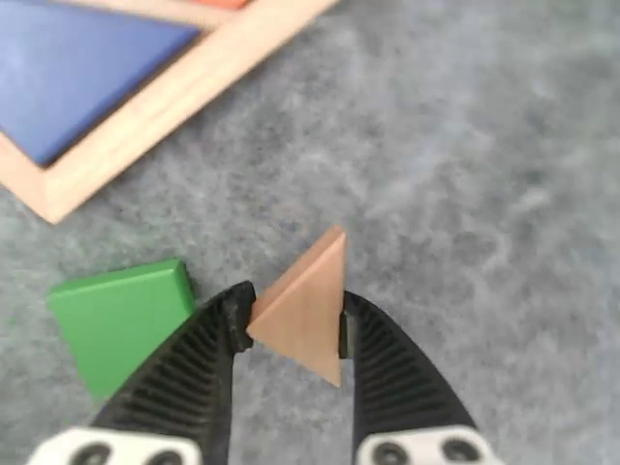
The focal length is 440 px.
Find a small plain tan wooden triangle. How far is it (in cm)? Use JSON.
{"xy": [308, 308], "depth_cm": 11.8}
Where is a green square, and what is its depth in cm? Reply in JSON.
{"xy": [121, 315], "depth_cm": 12.4}
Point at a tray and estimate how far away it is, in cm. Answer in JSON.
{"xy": [174, 92], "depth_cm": 10.5}
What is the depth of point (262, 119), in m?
0.115
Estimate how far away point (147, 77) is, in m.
0.105
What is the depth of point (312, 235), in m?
0.130
